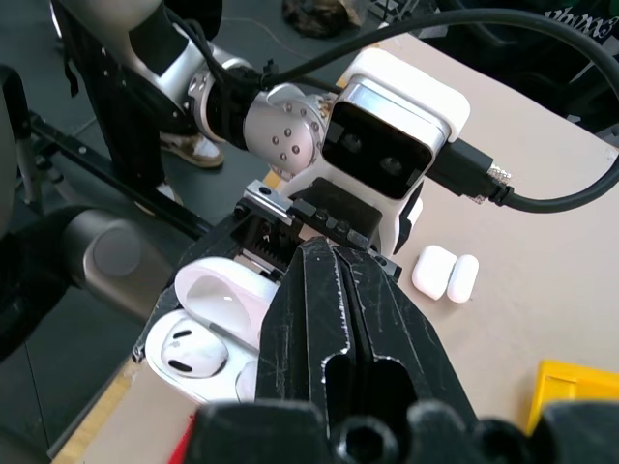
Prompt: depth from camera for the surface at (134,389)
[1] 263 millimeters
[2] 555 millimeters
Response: 1

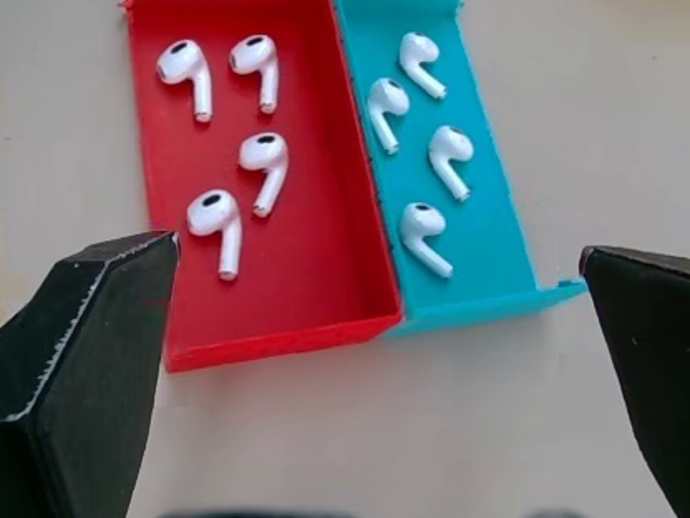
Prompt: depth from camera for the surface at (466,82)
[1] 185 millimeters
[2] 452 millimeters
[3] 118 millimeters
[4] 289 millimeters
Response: 4

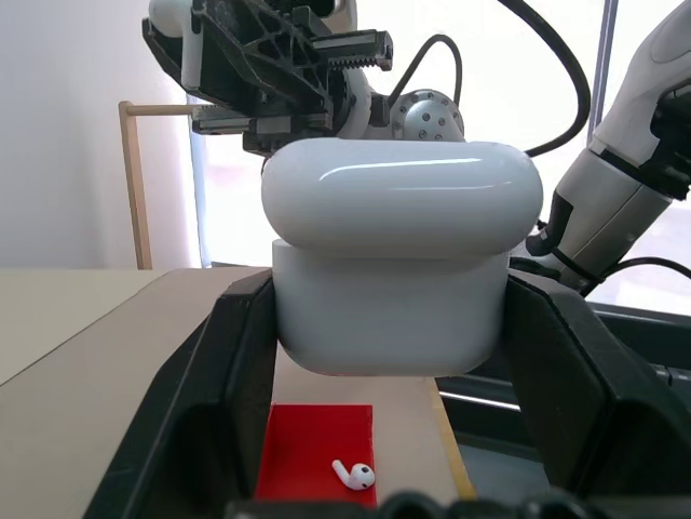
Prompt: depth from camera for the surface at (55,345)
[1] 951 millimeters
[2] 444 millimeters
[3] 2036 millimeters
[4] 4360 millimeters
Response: 2

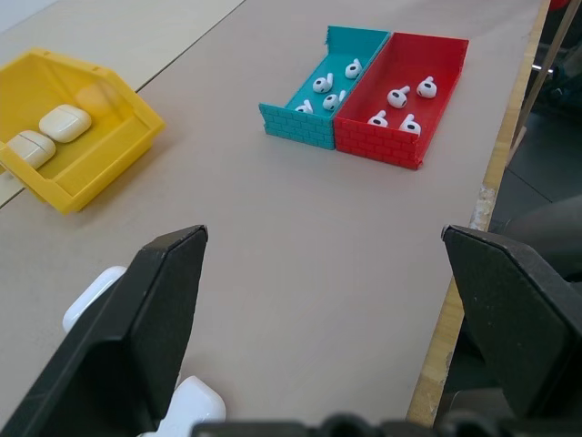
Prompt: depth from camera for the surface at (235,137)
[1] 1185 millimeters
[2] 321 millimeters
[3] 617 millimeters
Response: 2

